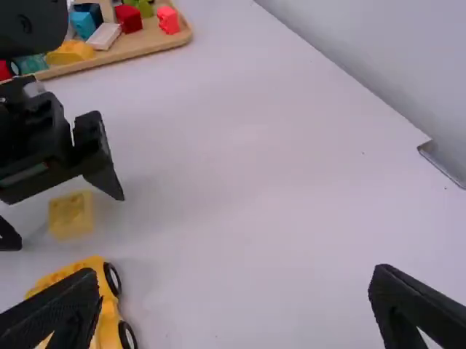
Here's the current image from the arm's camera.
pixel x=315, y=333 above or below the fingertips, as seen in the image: Below.
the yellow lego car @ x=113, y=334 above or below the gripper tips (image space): Below.
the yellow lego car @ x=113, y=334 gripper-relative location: 7.9 cm left, 9.9 cm down, 5.1 cm forward.
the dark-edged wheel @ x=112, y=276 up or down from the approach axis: Down.
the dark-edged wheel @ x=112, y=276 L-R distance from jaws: 9.5 cm left.
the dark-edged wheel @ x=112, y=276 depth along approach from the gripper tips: 9.3 cm.
